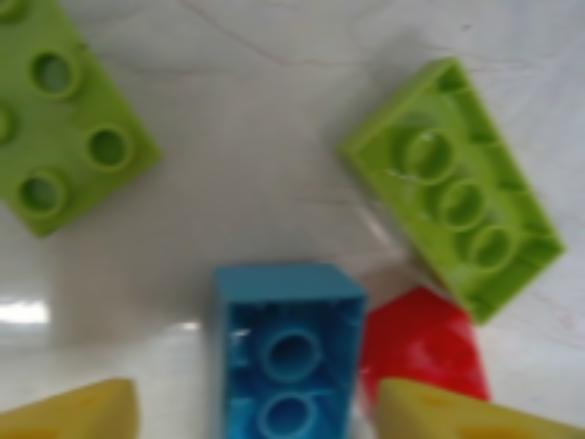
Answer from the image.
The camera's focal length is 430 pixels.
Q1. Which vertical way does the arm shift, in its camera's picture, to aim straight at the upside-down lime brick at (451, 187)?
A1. Direction: up.

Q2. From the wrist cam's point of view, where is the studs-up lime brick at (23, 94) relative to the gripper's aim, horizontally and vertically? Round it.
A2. You'd go 4 centimeters to the left and 6 centimeters up.

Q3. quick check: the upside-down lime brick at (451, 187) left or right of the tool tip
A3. My answer: right.

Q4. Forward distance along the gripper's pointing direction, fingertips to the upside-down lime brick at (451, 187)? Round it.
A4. Around 3 centimeters forward.

